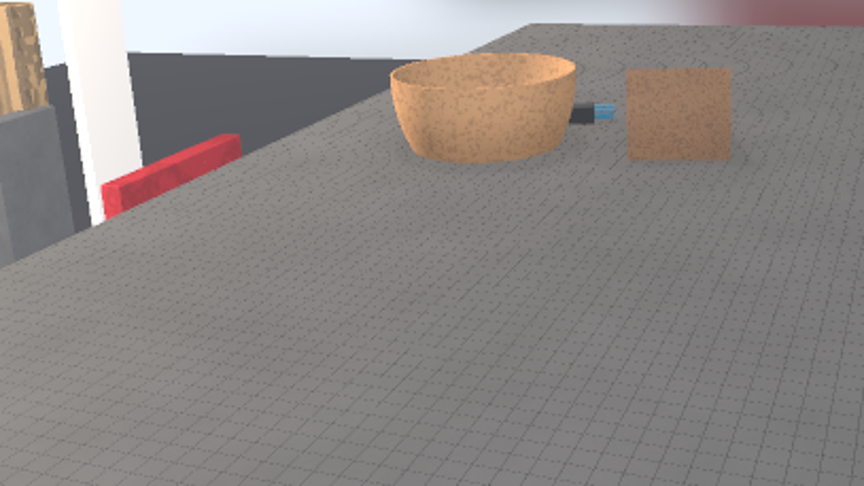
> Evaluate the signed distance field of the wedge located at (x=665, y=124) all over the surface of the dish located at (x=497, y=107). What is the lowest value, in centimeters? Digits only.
3.8
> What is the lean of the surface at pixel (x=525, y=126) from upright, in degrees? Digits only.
13
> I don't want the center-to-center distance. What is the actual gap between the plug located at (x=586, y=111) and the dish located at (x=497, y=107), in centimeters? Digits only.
1.1
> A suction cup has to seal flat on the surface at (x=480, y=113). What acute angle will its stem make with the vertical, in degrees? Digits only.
83
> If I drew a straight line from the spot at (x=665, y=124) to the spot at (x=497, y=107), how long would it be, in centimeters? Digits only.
11.2
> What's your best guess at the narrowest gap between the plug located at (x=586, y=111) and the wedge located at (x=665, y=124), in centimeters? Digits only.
1.4
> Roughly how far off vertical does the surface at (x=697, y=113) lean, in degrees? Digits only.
0
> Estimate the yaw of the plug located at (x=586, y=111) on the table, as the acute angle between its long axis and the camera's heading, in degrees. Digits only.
81
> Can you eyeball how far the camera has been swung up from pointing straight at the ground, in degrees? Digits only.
70
